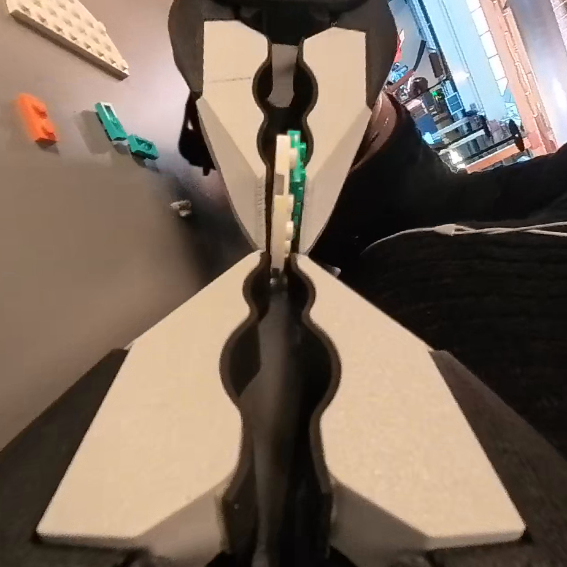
Where along the depth axis is the surface at (x=297, y=204), counting from the camera, in inches?
About 5.7 inches.

How far is the surface at (x=300, y=73) from the surface at (x=37, y=450), in inches?
About 6.6 inches.

Estimate how far from the lens the surface at (x=75, y=459) is. (in inches)
About 2.9 inches.

Relative to the camera, is the surface at (x=472, y=191) farther off than the surface at (x=125, y=553)? Reply YES or NO.
YES.

Based on this photo, what's the distance between the surface at (x=297, y=204) and the surface at (x=125, y=553), in inches?
About 4.1 inches.

What's the length of the vector from the surface at (x=472, y=191) to the surface at (x=75, y=459), in inches?
About 14.7 inches.

